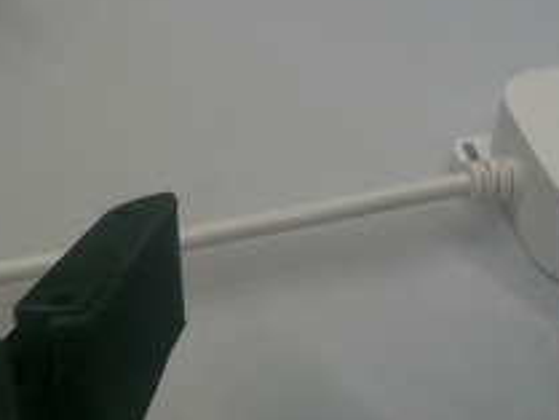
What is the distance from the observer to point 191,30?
28.4cm

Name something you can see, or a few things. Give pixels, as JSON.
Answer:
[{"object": "cord", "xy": [258, 226]}]

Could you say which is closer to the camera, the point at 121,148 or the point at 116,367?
the point at 116,367

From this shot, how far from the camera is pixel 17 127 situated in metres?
0.244

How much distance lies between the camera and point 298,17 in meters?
0.280

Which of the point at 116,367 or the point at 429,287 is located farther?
the point at 429,287

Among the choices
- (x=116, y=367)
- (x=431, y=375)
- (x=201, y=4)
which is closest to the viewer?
(x=116, y=367)

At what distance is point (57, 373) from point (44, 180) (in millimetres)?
166

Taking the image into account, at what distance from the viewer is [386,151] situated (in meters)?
0.207

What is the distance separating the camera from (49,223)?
202mm

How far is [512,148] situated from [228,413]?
109 millimetres

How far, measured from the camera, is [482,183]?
16.2cm

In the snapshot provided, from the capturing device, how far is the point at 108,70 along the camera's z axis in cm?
26.6

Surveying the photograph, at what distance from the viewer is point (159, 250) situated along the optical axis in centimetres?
8.8

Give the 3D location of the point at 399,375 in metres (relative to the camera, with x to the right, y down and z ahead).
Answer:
(0.031, 0.042, 0.147)

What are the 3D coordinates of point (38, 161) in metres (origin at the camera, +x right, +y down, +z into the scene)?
(-0.092, -0.019, 0.226)

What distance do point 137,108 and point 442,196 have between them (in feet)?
0.450

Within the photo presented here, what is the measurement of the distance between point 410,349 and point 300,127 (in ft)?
0.331
